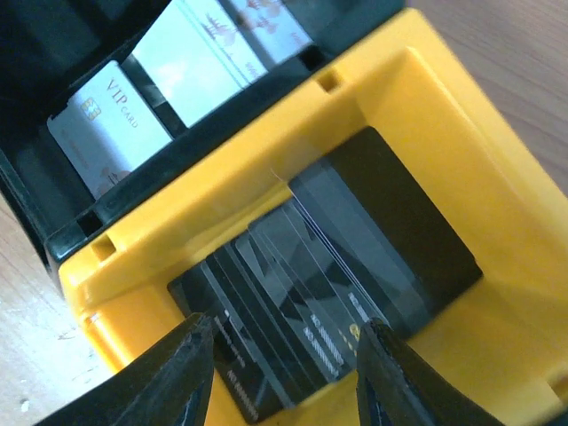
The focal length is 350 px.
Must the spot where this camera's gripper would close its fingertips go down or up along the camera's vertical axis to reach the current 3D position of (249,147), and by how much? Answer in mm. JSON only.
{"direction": "up", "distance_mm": 53}

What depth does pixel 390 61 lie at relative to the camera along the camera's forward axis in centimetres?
10.8

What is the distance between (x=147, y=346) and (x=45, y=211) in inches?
2.85

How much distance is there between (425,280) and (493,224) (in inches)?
1.85

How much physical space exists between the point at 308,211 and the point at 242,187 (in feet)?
0.17

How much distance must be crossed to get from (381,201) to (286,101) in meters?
0.08

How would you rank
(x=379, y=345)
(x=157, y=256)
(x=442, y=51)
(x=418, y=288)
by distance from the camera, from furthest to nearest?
1. (x=418, y=288)
2. (x=157, y=256)
3. (x=442, y=51)
4. (x=379, y=345)

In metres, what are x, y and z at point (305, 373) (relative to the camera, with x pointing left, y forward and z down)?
(-0.011, 0.170, 0.080)

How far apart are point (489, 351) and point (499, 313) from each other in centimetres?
2.0

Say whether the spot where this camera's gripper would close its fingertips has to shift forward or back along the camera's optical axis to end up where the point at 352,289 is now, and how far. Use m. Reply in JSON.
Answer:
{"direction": "forward", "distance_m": 0.073}

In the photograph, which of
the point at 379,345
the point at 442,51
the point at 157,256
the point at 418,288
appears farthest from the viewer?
the point at 418,288

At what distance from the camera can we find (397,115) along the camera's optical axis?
0.463 feet

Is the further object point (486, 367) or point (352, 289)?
point (352, 289)

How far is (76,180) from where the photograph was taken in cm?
18.3

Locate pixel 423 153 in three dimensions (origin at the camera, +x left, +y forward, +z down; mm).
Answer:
(-58, 143, -24)

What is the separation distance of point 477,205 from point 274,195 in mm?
90

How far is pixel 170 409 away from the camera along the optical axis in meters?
0.07

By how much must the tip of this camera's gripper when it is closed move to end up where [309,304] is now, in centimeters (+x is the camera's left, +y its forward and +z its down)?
(-1.1, 7.5, 1.3)

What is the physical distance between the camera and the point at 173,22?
17.5cm

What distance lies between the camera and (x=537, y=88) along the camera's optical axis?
0.573 ft

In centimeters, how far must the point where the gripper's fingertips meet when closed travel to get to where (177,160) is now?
6.2

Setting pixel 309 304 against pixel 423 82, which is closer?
pixel 423 82

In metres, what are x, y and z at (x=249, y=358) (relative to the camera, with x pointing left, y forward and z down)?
(0.017, 0.174, 0.074)

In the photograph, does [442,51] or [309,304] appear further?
[309,304]

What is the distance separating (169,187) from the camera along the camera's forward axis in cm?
10.9

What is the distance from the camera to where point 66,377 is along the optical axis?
0.628 feet

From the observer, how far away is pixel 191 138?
111 millimetres
